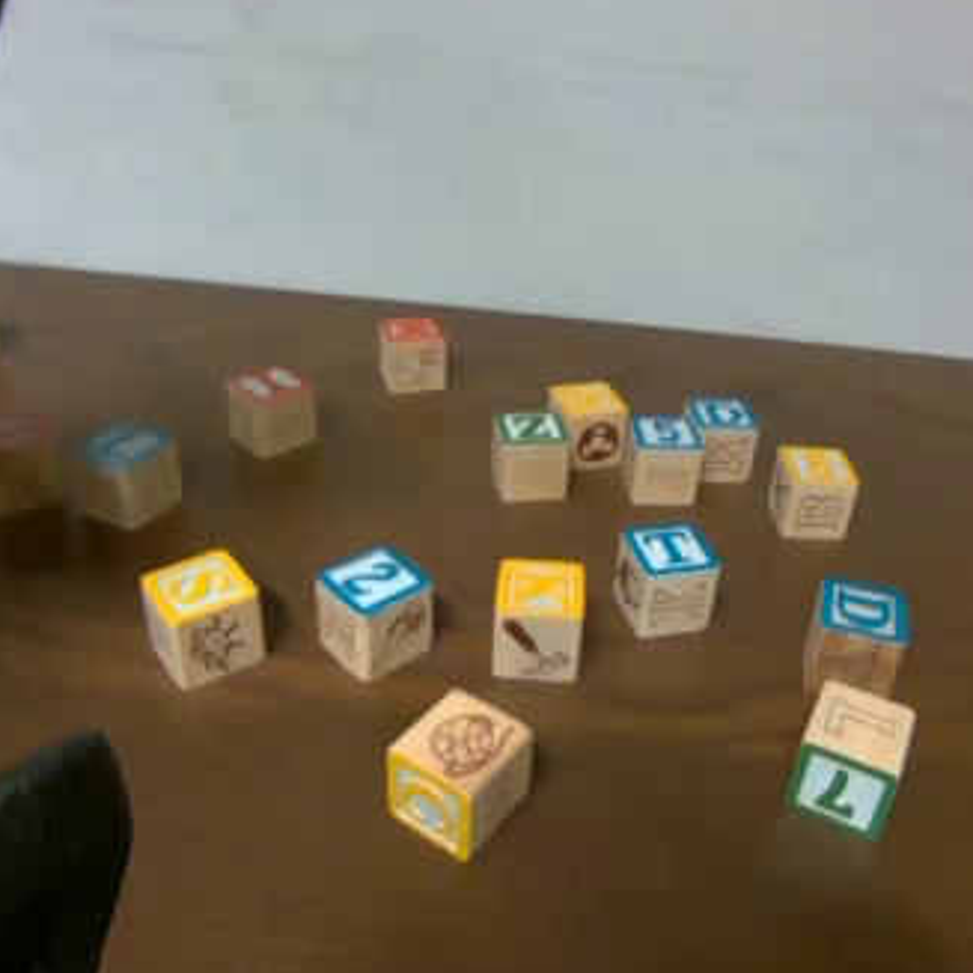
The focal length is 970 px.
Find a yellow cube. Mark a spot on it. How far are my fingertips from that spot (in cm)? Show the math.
Where the fingertips would meet: at (599, 823), depth ≈ 9.5 cm
Yellow cube: at (540, 587), depth ≈ 33.6 cm
Forward = object depth − fingertip depth = 33.6 − 9.5 = 24.1 cm
Right of the fingertips ≈ -2.1 cm
Down from the fingertips ≈ 0.6 cm
Distance = √(forward² + right² + down²) = √(24.1² + (-2.1)² + 0.6²) = 24.2 cm
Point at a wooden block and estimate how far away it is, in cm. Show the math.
Location: (462, 754)
Edges: (418, 830), (497, 711)
Span in pixels = √((497 − 418)² + (830 − 711)²) = 143 px
True span ≈ 4.0 cm
Distance from the camera = focal length × true span ÷ span in pixels = 970 × 4.0 ÷ 143 = 27.1 cm
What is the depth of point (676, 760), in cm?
31.6
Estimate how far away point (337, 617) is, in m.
0.327
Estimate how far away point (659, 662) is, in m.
0.356
